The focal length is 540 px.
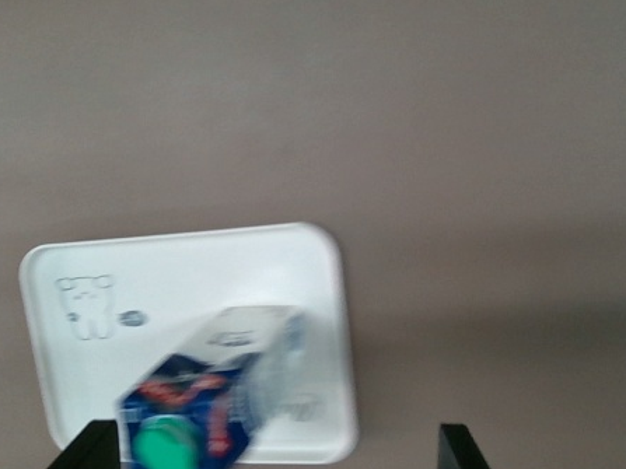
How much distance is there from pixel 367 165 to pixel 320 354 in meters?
0.167

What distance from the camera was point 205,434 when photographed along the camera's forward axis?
28.9cm

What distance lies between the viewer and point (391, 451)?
476 millimetres

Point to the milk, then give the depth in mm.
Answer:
(184, 434), 285 mm

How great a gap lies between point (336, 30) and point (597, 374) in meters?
0.347

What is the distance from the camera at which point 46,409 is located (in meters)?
0.547

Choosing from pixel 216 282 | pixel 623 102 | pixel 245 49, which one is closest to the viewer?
pixel 623 102

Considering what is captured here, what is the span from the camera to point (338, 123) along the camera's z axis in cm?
44.4

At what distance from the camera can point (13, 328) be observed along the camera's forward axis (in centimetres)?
54.2

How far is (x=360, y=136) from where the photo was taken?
0.442m

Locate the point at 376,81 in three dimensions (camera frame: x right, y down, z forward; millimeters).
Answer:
(50, -122, 433)

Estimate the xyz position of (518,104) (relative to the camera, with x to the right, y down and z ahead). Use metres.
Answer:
(0.158, -0.100, 0.413)

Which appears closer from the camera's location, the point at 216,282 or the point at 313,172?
the point at 313,172

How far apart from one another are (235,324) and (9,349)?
27.3 cm

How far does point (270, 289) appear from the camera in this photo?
473 millimetres

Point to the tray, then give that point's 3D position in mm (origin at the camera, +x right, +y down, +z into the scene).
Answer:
(192,279), at (-109, 41, 491)

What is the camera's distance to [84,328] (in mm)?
524

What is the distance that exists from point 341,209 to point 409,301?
0.096 meters

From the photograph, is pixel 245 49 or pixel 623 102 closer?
pixel 623 102
